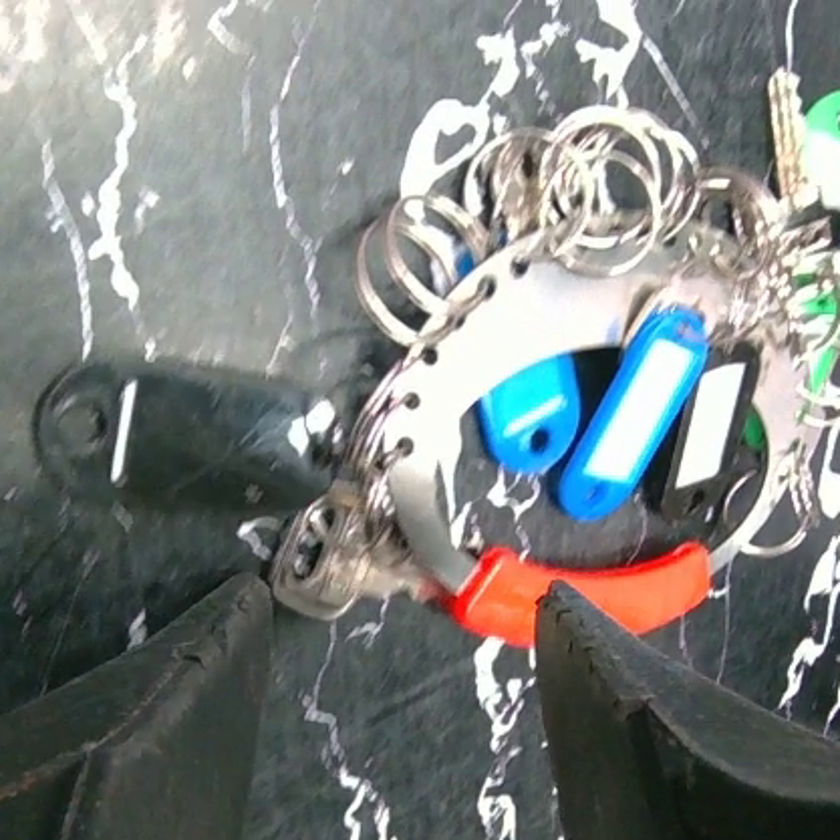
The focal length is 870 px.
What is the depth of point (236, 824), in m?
0.123
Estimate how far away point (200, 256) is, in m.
0.128
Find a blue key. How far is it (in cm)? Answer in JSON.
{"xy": [661, 363], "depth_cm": 17.8}
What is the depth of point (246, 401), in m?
0.140
